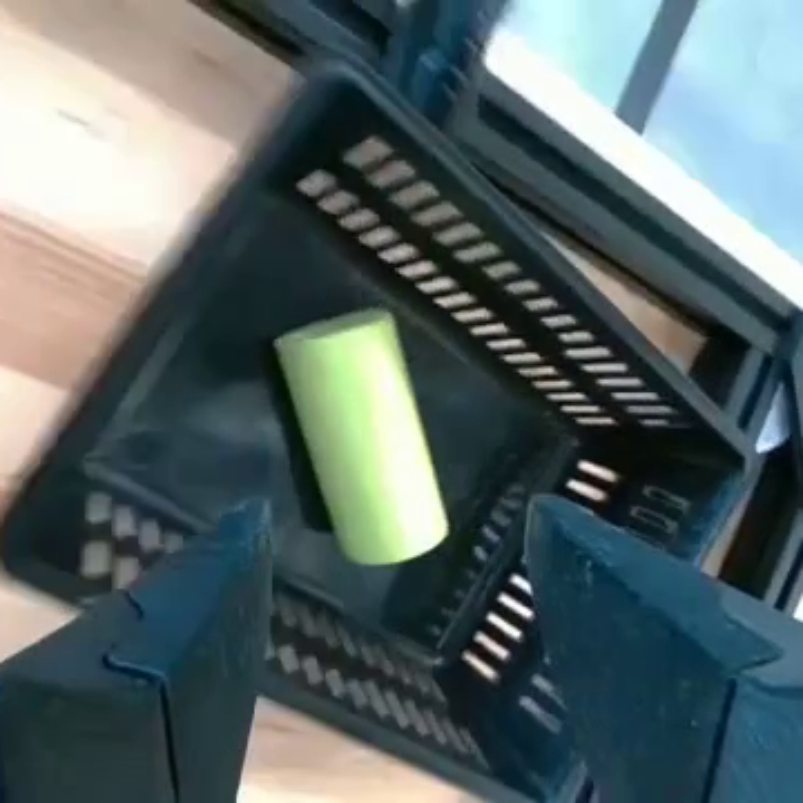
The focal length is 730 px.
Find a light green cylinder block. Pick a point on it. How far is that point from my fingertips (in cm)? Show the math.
Where the fingertips would meet: at (408, 528), depth ≈ 10.9 cm
Light green cylinder block: at (362, 436), depth ≈ 18.5 cm
Forward = object depth - fingertip depth = 18.5 - 10.9 = 7.6 cm
Right of the fingertips ≈ -0.4 cm
Down from the fingertips ≈ -1.1 cm
Straight-line distance = √(forward² + right² + down²) = √(7.6² + (-0.4)² + (-1.1)²) = 7.7 cm
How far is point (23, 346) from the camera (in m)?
0.171
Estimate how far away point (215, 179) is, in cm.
18.2
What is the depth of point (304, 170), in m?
0.165
